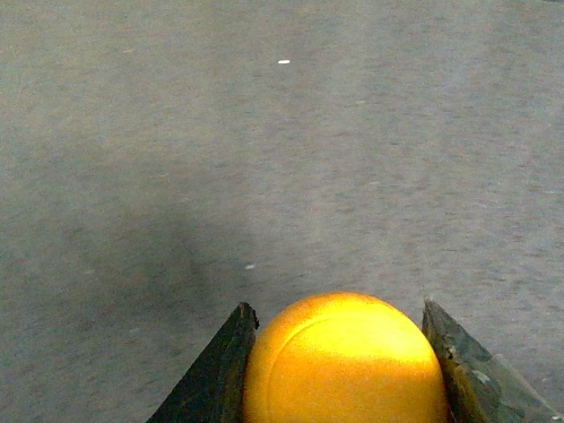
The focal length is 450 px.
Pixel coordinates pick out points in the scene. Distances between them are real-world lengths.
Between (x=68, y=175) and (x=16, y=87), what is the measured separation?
0.130 m

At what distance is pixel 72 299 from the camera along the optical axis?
0.288 metres

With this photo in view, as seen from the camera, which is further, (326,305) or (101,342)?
(101,342)

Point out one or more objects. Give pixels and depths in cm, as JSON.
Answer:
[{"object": "yellow button", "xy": [341, 393], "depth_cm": 7.6}]

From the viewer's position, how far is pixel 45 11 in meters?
0.486

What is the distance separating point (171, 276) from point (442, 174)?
0.213 metres

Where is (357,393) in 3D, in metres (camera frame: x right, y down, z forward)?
(0.013, 0.031, 0.076)

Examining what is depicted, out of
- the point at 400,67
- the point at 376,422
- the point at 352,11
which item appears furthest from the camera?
the point at 352,11

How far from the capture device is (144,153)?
36.3cm

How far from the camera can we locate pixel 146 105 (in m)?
0.396

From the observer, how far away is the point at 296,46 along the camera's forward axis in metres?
0.445

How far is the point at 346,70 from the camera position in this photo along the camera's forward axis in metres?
0.422

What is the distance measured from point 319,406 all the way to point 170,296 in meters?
0.226

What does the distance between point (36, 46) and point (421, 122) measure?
1.226 feet

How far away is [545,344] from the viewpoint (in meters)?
0.262

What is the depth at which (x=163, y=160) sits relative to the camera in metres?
0.358

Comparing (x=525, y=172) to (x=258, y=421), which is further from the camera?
(x=525, y=172)

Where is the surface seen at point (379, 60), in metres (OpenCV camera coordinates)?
(0.093, -0.144, 0.431)
